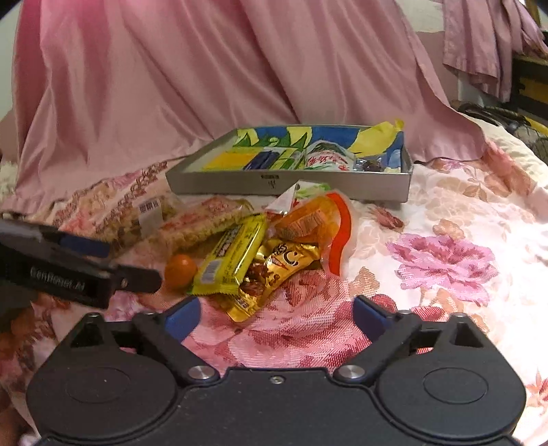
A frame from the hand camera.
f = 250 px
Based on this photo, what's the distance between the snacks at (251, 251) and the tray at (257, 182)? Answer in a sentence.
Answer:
Taking depth into account, the snacks at (251, 251) and the tray at (257, 182) are 119 mm apart.
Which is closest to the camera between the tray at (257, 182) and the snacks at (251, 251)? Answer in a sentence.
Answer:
Of the tray at (257, 182) and the snacks at (251, 251), the shallower in depth is the snacks.
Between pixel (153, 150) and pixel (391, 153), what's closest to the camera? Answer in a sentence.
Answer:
Of pixel (391, 153) and pixel (153, 150), the one nearer the lens is pixel (391, 153).
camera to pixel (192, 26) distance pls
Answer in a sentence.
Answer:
From the lens, pixel (192, 26) is about 418 mm away.
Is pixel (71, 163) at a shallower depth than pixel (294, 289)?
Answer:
no
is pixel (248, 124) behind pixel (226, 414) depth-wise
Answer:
yes
